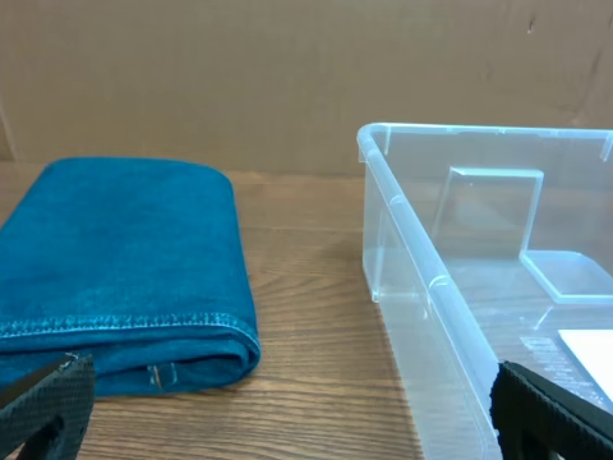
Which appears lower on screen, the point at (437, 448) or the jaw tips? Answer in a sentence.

In the image, the point at (437, 448) appears lower than the jaw tips.

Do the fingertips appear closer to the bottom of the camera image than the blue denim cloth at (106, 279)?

Yes.

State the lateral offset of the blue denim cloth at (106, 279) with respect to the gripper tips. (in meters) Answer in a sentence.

To line the gripper up with the blue denim cloth at (106, 279), it needs to move 0.132 meters to the left.

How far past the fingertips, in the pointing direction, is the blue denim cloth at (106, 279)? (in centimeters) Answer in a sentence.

Projected onto the approach axis, the distance from the fingertips to the blue denim cloth at (106, 279) comes to 17.8 centimeters.

